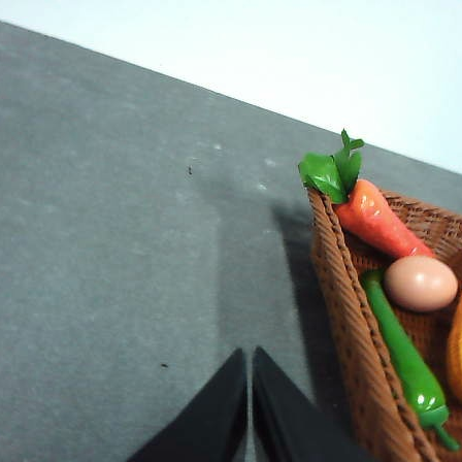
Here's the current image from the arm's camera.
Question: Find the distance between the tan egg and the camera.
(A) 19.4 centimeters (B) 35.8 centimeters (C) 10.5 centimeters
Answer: B

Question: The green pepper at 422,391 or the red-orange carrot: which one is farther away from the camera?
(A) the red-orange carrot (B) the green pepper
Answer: A

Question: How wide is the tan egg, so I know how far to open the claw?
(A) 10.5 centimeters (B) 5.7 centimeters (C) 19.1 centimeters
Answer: B

